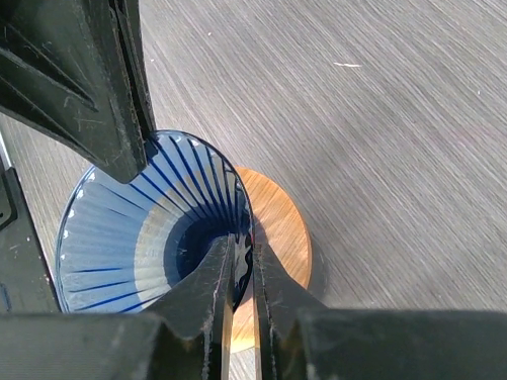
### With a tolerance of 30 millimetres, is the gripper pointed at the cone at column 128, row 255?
No

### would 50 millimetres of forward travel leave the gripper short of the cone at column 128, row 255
No

